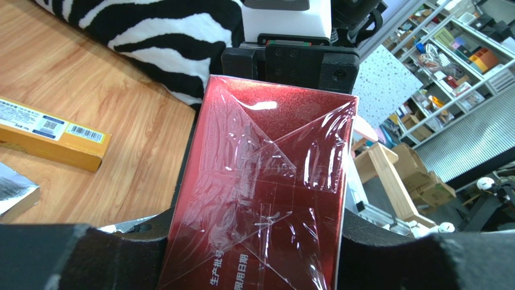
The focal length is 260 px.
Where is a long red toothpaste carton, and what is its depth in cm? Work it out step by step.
Location: (272, 181)
Opposite edges: (182, 182), (343, 200)
Span in the image = √((343 - 182)² + (200 - 182)²) = 162 px
Real span ≈ 4.8 cm
Depth = focal length · real span / span in the image = 260 · 4.8 / 162 = 7.7 cm
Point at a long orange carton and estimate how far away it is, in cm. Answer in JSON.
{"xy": [48, 136], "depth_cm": 33.3}
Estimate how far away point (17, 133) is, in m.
0.314
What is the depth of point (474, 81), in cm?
364.6
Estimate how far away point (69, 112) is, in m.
0.413
